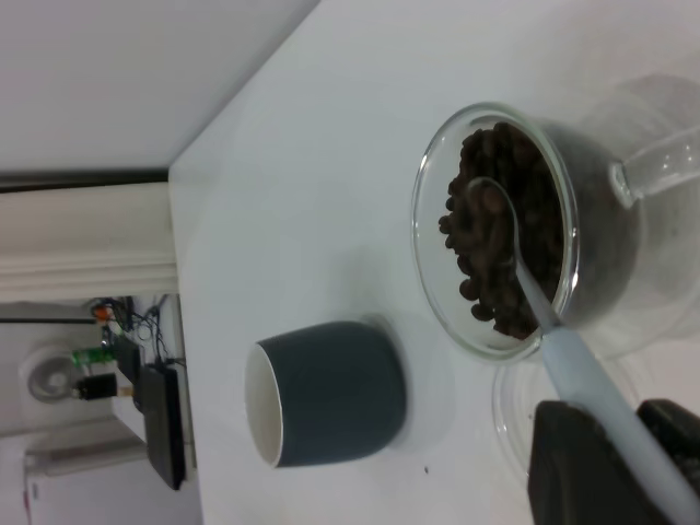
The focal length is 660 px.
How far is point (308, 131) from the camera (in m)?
0.530
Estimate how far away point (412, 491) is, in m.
0.434
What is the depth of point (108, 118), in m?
0.746
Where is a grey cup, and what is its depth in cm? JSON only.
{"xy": [328, 394], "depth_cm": 39.8}
